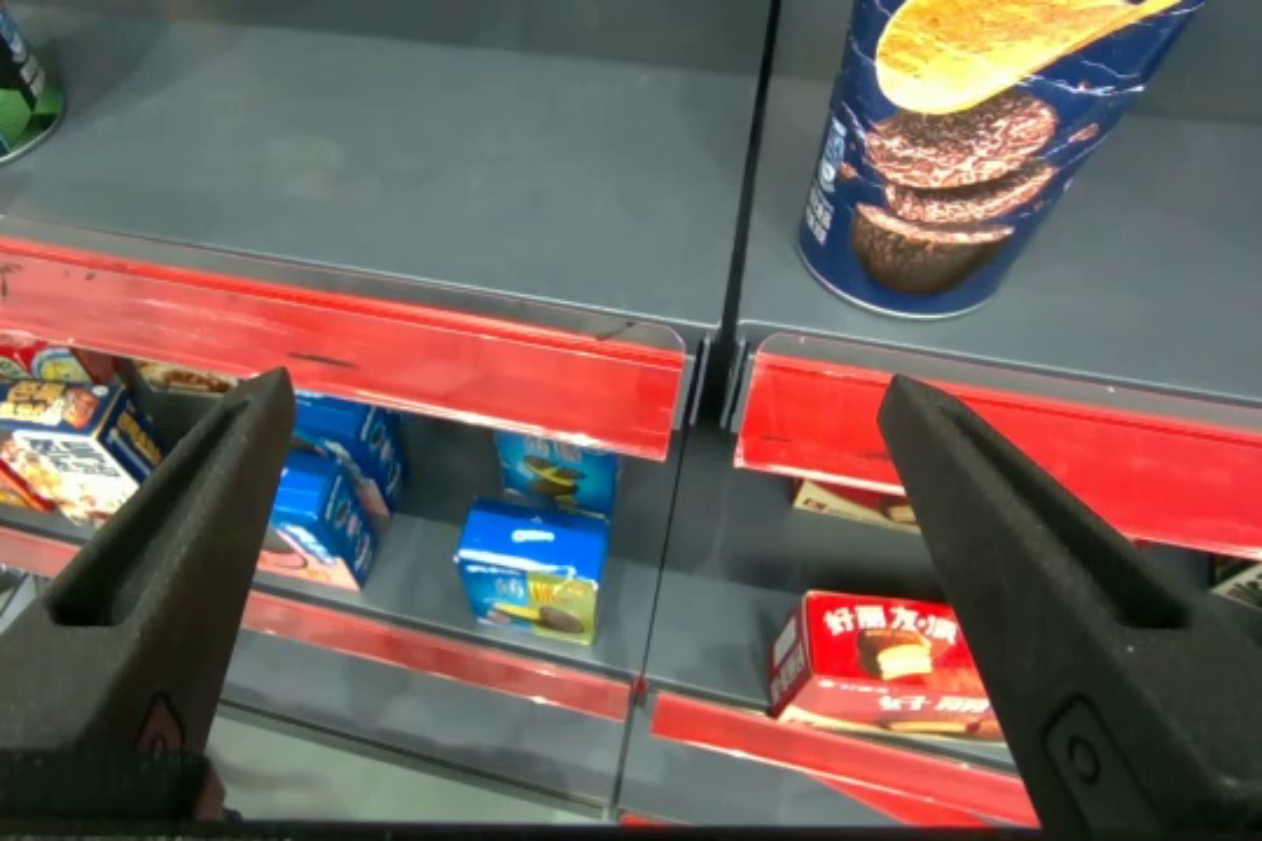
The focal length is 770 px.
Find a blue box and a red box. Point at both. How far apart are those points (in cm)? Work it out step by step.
Blue box: at (529, 557), depth: about 51.0 cm
Red box: at (872, 657), depth: about 48.3 cm
Offset in the image plane: about 22.4 cm
Depth offset = 51.0 - 48.3 = 2.7 cm
Distance = sqrt(offset in the image plane^2 + depth offset^2) = sqrt(22.4^2 + 2.7^2) = 22.6 cm
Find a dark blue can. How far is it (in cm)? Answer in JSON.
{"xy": [987, 89], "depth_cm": 19.3}
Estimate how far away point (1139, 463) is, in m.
0.23
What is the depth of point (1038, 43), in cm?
18.0
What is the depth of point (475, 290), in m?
0.27
